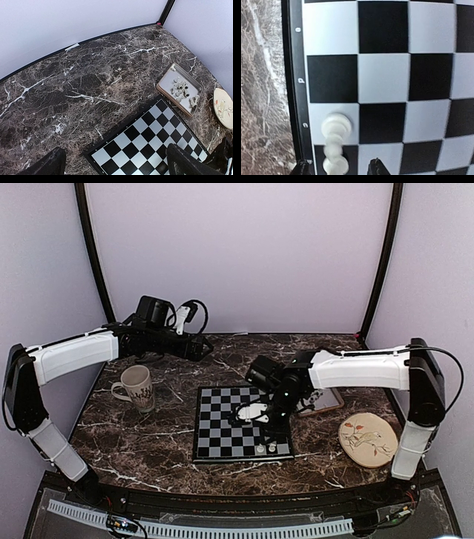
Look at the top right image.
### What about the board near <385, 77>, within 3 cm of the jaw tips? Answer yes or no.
No.

